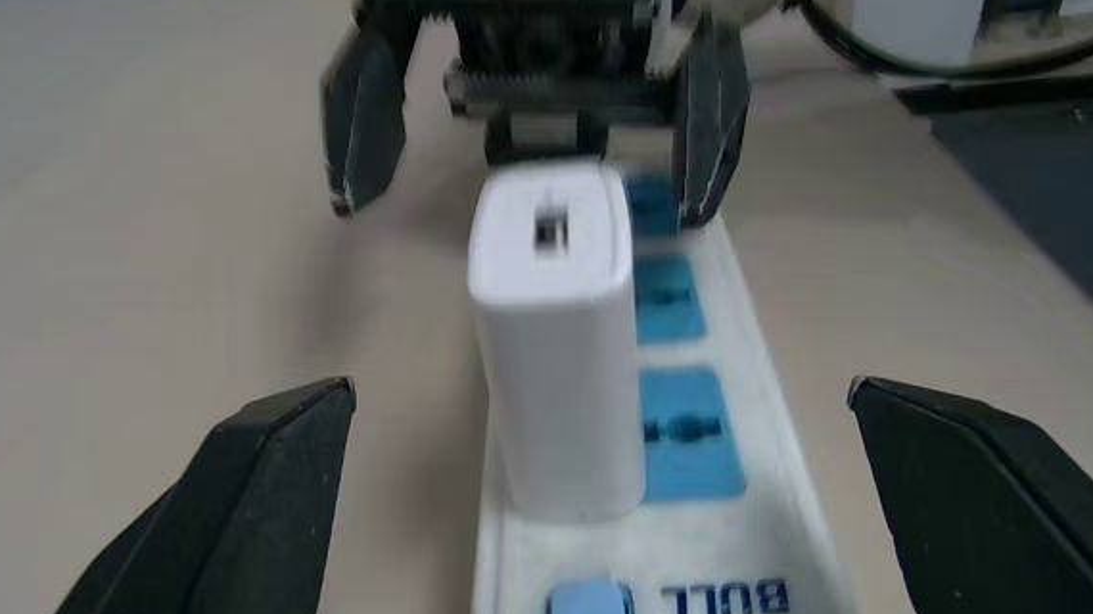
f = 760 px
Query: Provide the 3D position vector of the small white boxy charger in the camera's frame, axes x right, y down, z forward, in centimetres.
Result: (0.3, -0.7, 9.8)
